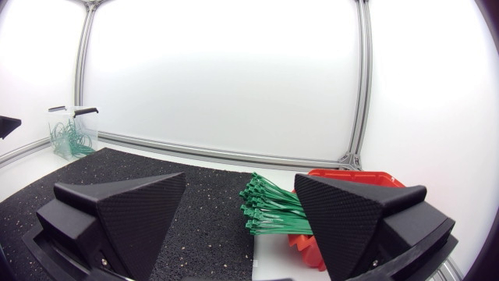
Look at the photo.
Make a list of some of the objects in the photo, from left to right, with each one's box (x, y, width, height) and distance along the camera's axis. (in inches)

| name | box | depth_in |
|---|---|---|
| black speckled rubber mat | [0, 148, 253, 132] | 10.1 |
| red plastic bin | [288, 169, 117, 102] | 7.2 |

